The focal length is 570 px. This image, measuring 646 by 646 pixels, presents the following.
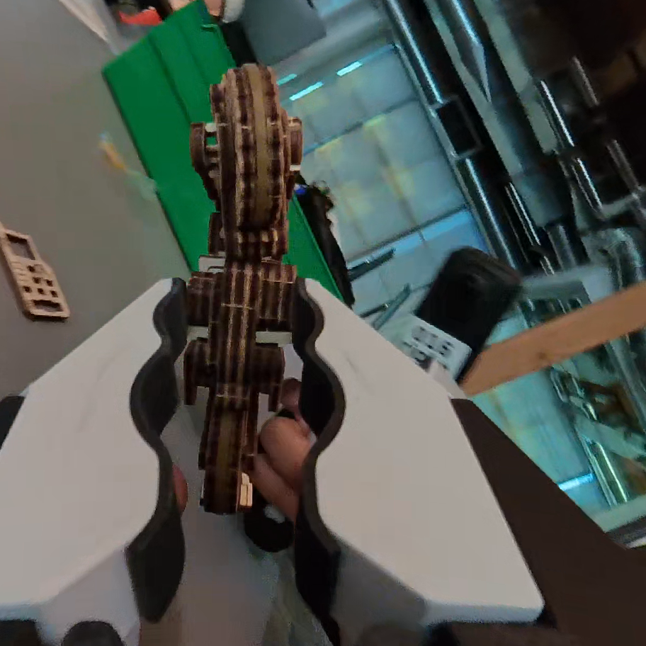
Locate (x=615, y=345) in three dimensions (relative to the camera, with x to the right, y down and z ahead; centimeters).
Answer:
(189.6, 16.7, 410.3)

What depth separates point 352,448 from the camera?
0.279ft

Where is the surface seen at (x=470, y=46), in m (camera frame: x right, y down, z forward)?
(1.146, -2.237, 4.920)

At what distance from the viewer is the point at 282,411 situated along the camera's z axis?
0.297 meters

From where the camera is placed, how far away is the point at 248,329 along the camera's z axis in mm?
140

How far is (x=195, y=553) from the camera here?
9.32 inches

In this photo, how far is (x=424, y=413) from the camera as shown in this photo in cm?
9.3

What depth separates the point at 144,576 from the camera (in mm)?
67

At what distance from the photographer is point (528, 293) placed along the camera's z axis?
16.592ft

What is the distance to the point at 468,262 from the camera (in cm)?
33.9

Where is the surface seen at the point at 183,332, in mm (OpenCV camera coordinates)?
(-31, 2, 120)

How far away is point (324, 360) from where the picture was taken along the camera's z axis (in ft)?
0.339
